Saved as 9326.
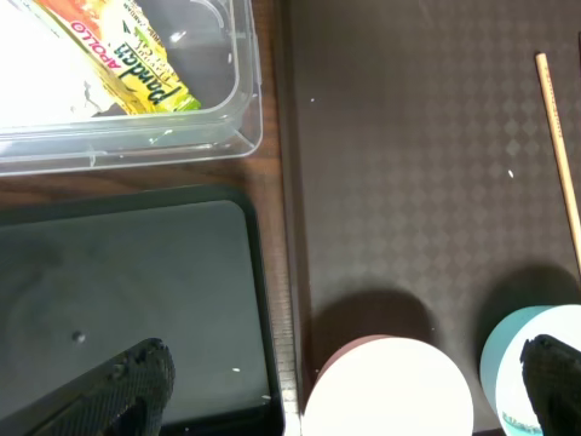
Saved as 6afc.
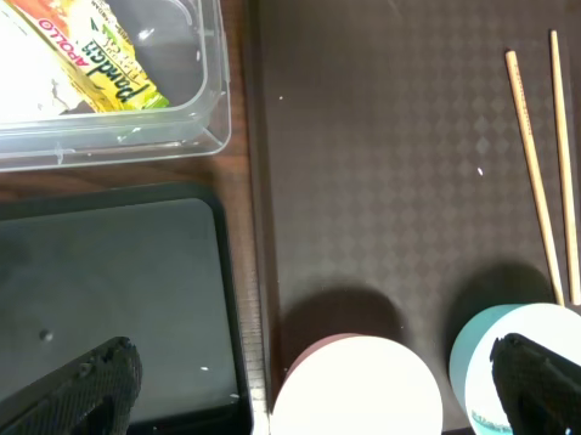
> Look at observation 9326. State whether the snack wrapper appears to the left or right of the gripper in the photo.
left
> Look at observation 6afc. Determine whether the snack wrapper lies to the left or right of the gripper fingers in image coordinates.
left
